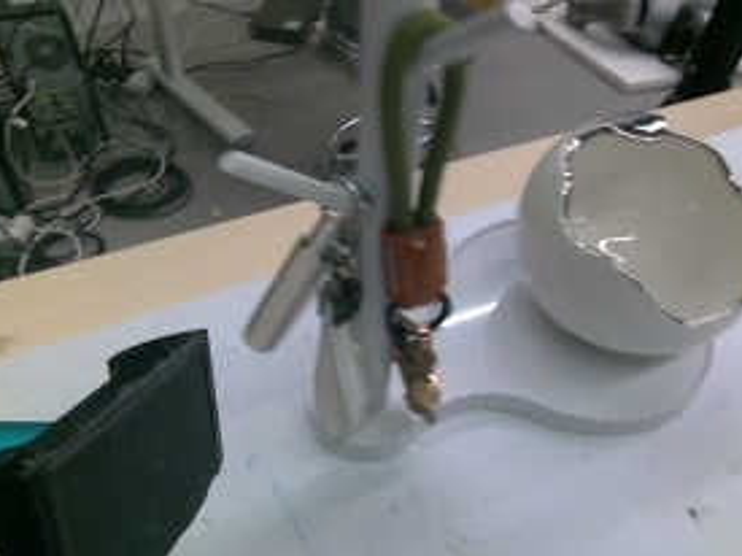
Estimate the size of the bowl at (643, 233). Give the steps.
True size ≈ 12.2 cm
Edge pixels: (550, 151), (724, 324)
Apparent size = √((724 − 550)² + (324 − 151)²) = 245 px
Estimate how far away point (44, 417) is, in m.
0.282
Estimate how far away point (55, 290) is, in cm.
36.0
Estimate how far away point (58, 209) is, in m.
1.285
